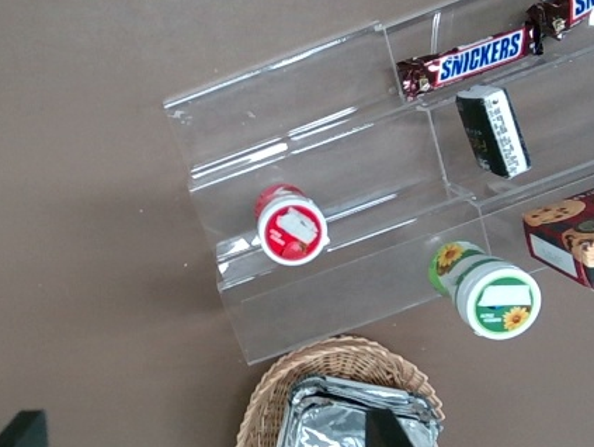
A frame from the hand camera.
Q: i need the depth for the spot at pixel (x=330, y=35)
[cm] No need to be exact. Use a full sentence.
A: In camera coordinates, the spot at pixel (x=330, y=35) has a depth of 54 cm.
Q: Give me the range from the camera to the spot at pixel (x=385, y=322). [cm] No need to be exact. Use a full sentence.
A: The spot at pixel (x=385, y=322) has a depth from the camera of 62 cm.
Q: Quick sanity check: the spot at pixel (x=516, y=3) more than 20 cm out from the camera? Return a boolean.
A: True
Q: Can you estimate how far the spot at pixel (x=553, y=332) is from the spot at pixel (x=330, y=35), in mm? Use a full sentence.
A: The 3D distance between the spot at pixel (x=330, y=35) and the spot at pixel (x=553, y=332) comes to 408 mm.
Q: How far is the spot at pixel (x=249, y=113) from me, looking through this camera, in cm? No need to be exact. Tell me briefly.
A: The spot at pixel (x=249, y=113) sits 55 cm from the camera.
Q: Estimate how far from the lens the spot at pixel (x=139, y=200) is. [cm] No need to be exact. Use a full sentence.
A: Measured from the camera, the spot at pixel (x=139, y=200) is 56 cm away.
